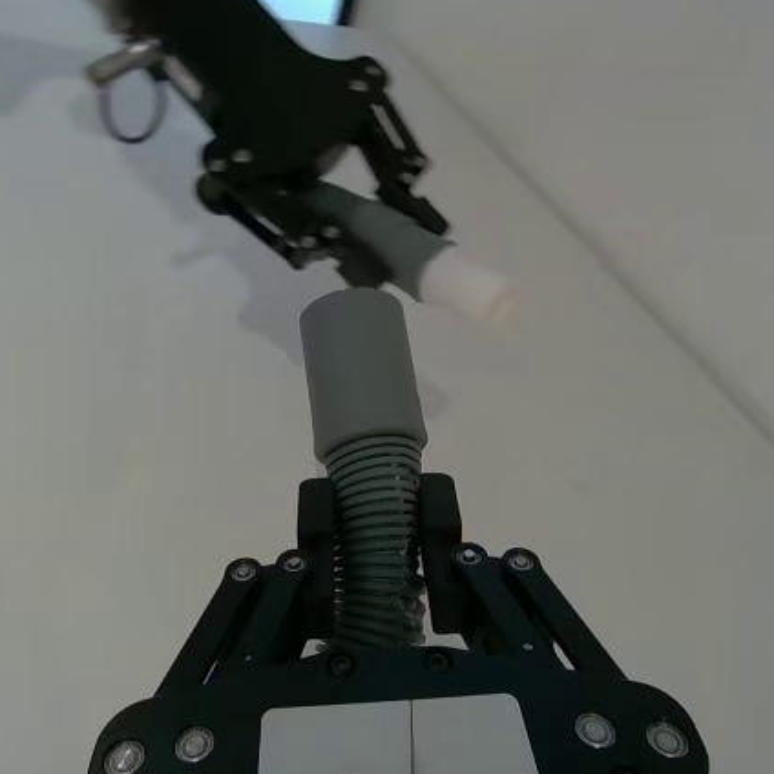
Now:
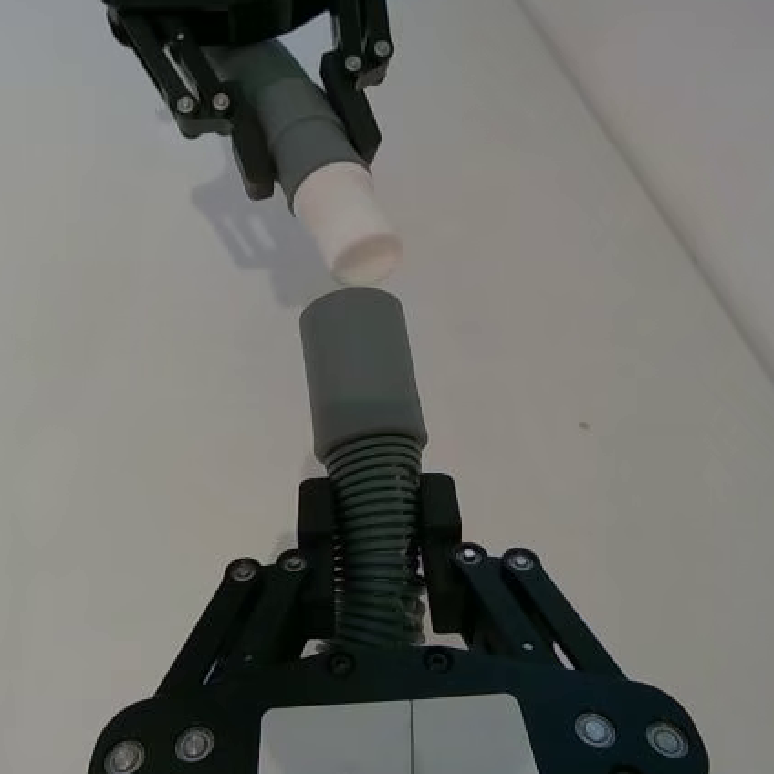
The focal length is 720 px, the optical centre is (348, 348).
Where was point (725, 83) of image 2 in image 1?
[652, 154]
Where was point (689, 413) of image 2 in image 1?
[680, 462]
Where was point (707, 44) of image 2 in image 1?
[629, 123]
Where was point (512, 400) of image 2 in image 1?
[512, 475]
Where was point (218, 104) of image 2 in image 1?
moved
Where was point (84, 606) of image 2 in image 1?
hidden
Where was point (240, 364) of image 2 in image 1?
[250, 477]
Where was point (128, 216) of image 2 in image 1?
[124, 350]
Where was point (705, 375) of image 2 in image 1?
[687, 423]
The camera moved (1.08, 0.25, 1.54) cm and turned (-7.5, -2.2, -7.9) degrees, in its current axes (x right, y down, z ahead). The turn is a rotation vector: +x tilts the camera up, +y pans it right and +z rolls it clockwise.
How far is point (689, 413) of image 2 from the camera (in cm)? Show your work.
In image 1: (680, 462)
Lens distortion: small
Without the rotation = (680, 462) rotated by (7.5, 2.2, 7.9) degrees = (696, 415)
Shift in x = 696 - 689 = 7 px, too small to triangulate
Depth ≈ 39.6 cm
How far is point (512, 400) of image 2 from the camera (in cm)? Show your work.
In image 1: (512, 475)
Lens distortion: small
Without the rotation = (512, 475) rotated by (7.5, 2.2, 7.9) degrees = (526, 403)
Shift in x = 526 - 512 = 14 px
Pixels from centre = 526 - 348 = 178 px
Depth = (focal length × move right - pixels from centre × move ahead) / shift = (720 × 1.08 - 178 × 1.54) / 14 = (777.6 - 274.12) / 14 = 503.48 / 14 = 36.0 cm
